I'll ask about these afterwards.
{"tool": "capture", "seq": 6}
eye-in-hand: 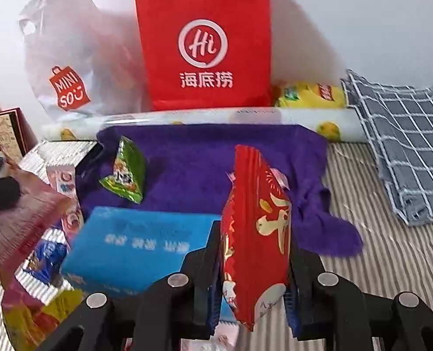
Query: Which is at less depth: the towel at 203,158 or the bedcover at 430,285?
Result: The bedcover.
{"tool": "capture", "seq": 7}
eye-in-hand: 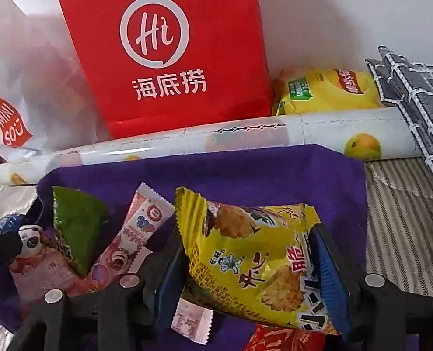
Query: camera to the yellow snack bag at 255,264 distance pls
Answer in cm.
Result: 9.5 cm.
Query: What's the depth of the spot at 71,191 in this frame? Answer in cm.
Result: 23.1 cm.
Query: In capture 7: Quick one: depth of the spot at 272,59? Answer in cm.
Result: 35.7 cm.
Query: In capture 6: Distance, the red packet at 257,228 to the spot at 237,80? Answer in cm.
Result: 38.8 cm.
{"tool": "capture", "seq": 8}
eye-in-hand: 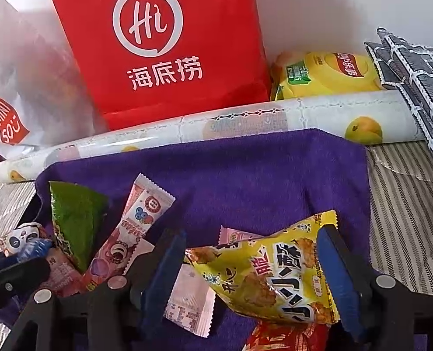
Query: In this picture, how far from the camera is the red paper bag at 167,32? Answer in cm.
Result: 24.5 cm.
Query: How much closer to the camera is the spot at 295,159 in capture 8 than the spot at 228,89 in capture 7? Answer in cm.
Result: 4.5 cm.
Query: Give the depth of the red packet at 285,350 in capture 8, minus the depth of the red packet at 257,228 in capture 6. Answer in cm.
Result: 2.2 cm.
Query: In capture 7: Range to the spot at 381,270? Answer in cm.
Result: 16.7 cm.
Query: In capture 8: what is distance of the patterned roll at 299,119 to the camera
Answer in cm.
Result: 24.1 cm.
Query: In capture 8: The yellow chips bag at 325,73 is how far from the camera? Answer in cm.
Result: 28.5 cm.
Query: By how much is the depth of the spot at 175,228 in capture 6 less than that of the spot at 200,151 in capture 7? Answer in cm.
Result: 4.6 cm.
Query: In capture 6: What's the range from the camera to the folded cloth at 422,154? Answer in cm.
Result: 30.2 cm.
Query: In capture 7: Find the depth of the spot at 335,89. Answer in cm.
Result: 29.6 cm.
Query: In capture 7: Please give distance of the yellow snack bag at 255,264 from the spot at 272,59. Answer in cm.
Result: 33.6 cm.
